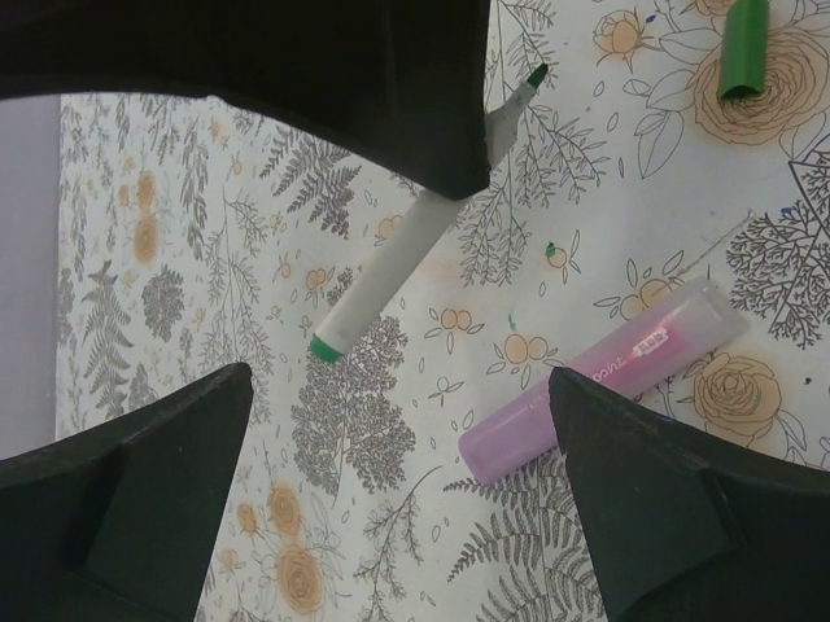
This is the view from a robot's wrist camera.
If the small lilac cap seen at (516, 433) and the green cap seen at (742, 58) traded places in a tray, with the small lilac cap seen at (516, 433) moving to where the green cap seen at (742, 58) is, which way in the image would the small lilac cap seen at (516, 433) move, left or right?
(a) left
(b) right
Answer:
(b)
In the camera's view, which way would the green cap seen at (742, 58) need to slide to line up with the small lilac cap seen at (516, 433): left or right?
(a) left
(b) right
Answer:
(a)
